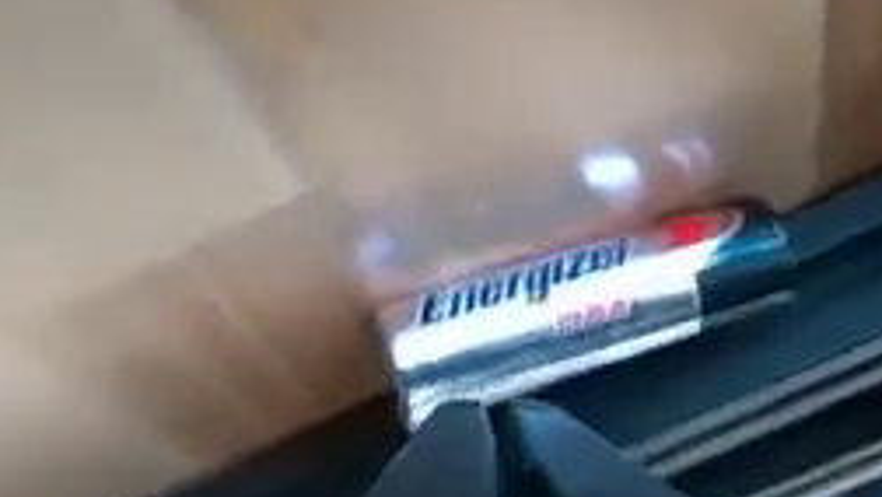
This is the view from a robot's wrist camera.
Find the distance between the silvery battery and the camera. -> 130 mm.
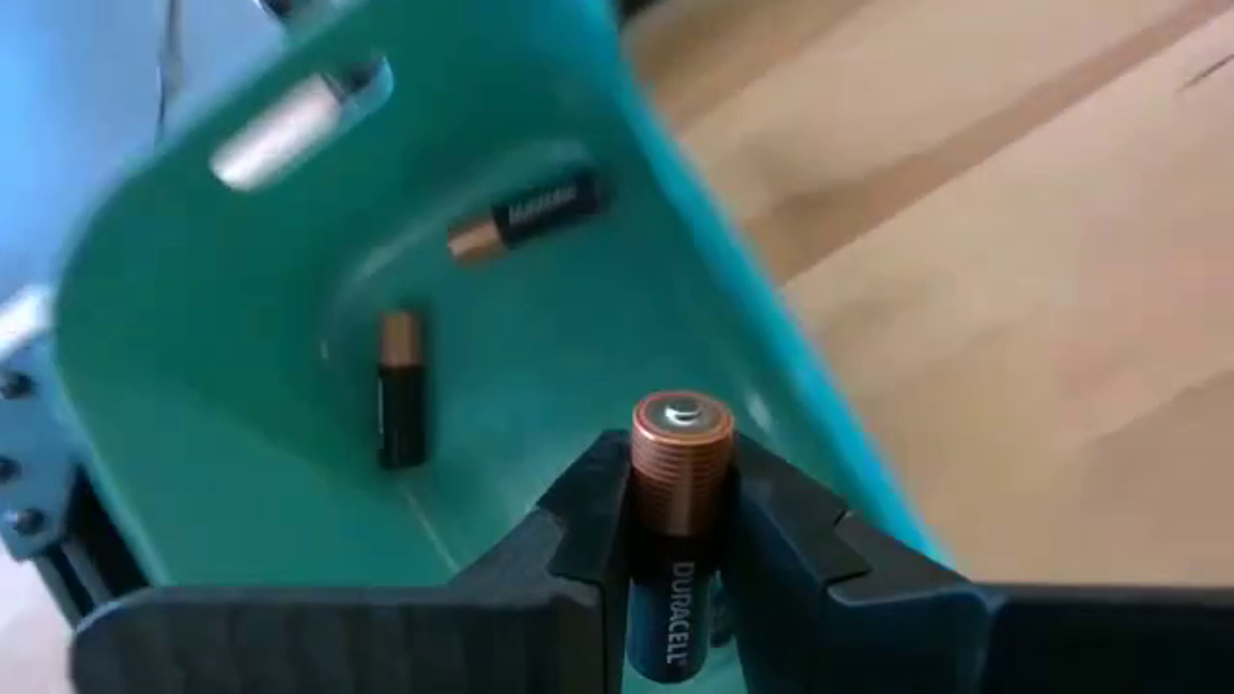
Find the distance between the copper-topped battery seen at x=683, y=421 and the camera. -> 85 mm.
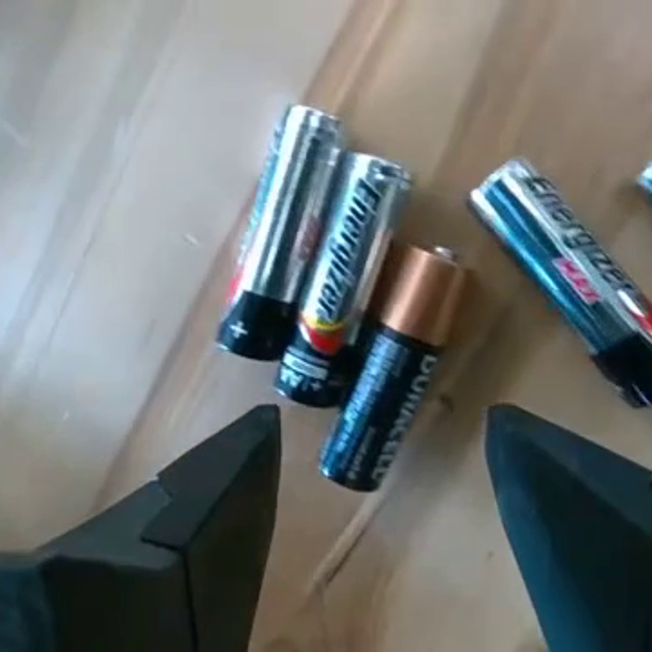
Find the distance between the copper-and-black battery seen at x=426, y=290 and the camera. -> 110 mm.
